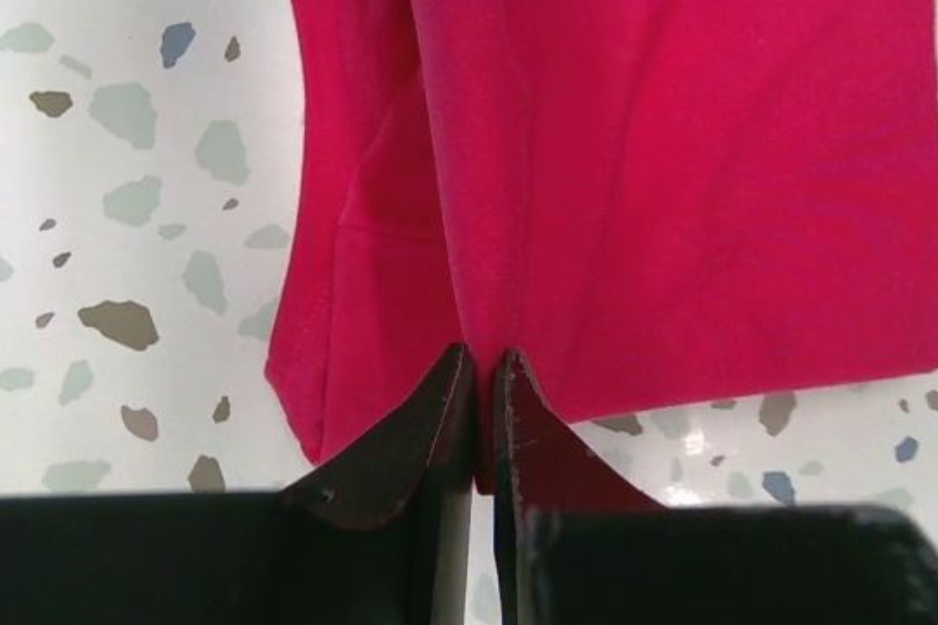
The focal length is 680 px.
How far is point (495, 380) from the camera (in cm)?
12.2
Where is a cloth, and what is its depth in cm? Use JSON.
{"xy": [651, 89], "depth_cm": 22.5}
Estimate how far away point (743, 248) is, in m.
0.23
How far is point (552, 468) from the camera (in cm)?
8.3
